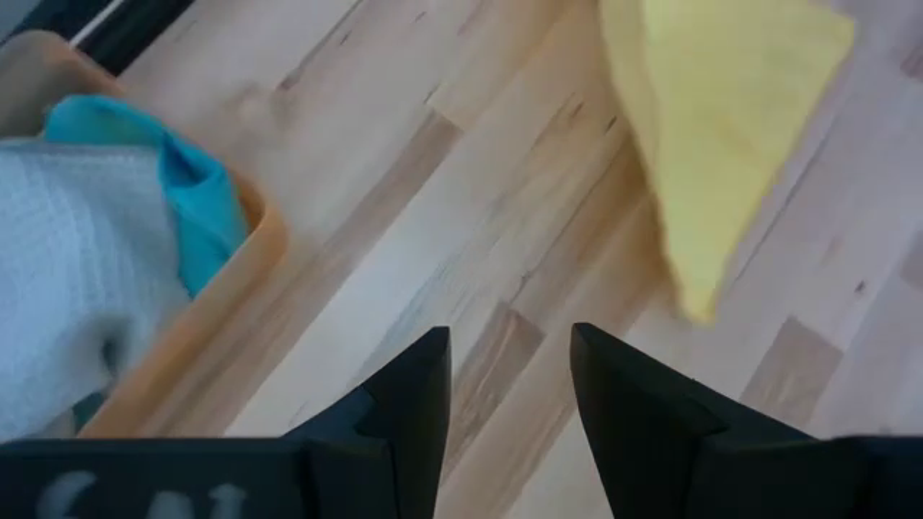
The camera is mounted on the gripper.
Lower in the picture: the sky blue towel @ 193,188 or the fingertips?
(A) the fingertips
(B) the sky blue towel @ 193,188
(A) the fingertips
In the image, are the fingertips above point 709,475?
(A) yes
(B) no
(A) yes
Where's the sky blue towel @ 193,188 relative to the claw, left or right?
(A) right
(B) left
(B) left
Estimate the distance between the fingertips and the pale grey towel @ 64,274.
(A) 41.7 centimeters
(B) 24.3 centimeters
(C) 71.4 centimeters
(B) 24.3 centimeters
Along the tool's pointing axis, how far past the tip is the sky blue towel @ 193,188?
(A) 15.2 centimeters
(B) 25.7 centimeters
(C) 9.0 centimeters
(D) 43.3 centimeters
(A) 15.2 centimeters
